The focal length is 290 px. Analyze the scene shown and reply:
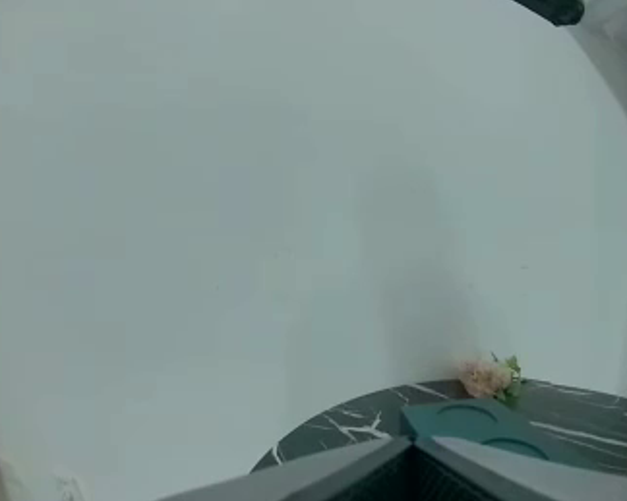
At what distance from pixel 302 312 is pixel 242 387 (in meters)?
0.200

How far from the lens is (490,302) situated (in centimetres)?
58.3

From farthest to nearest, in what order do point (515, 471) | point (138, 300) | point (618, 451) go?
point (138, 300) → point (618, 451) → point (515, 471)

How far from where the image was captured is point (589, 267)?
0.589 metres

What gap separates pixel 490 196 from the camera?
23.43 inches

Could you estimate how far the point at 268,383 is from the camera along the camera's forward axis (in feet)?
1.874

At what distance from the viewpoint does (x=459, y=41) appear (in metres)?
0.612

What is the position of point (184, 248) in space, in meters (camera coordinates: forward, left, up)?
(0.583, 0.251, 0.007)

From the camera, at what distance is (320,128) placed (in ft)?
1.955

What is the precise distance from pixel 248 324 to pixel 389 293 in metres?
0.290

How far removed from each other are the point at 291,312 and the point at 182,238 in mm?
254

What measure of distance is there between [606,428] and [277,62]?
94.8 centimetres

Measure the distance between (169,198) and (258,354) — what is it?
1.153 feet

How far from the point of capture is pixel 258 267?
58.3 centimetres

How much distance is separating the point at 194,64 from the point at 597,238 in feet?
3.696

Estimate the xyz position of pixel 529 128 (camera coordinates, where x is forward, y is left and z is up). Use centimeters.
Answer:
(60.5, -53.3, 34.5)

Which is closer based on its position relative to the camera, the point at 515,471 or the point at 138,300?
the point at 515,471

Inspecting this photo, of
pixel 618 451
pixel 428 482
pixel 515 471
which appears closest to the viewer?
pixel 515 471

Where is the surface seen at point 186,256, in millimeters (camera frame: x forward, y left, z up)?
(582, 247, -8)

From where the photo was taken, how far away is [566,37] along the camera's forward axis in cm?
62.6

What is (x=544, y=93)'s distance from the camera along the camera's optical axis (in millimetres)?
612

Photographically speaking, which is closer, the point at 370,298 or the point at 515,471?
the point at 515,471
